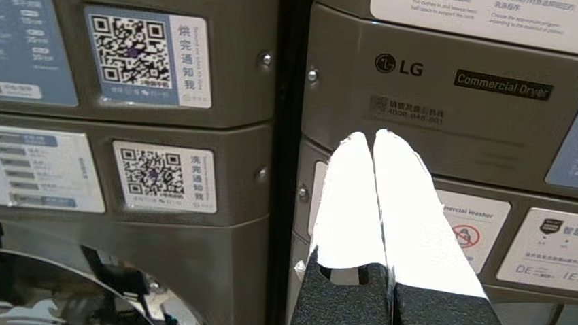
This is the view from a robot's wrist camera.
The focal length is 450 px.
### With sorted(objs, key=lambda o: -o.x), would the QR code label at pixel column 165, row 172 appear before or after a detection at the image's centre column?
after

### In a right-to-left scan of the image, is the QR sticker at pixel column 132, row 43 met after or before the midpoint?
after

